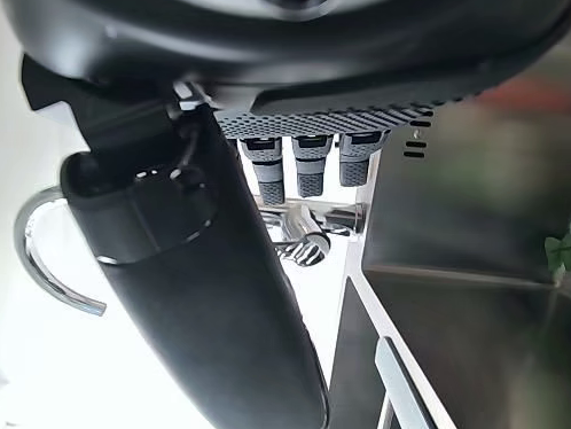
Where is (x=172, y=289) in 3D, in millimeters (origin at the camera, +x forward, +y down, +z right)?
(63, 14, -21)

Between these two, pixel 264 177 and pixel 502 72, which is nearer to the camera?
pixel 502 72

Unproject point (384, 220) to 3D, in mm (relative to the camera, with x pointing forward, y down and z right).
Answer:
(357, 7, 101)

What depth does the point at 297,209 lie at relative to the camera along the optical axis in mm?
372

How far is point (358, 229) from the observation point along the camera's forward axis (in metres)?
0.379

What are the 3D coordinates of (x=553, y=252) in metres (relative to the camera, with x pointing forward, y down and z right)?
(0.334, 0.036, 0.247)

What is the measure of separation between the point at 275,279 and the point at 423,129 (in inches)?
12.29

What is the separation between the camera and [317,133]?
0.309 ft

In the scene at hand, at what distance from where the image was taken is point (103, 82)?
0.054m

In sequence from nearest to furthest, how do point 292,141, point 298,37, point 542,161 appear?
point 298,37 → point 292,141 → point 542,161

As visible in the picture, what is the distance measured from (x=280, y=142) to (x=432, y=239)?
0.264 meters

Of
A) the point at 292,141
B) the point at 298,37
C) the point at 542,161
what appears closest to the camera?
the point at 298,37

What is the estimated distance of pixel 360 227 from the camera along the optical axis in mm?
378

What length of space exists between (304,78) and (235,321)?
1.85 inches

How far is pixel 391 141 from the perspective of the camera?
34.2 centimetres

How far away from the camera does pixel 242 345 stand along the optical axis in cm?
7.1

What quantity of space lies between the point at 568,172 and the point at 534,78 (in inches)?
3.62

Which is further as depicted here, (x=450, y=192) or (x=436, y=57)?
(x=450, y=192)

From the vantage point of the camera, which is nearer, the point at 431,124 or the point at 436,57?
the point at 436,57

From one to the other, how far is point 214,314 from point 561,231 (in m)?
0.394

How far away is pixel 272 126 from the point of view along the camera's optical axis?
86 mm

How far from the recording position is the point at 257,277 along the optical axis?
2.65 inches

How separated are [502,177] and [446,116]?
0.079 m
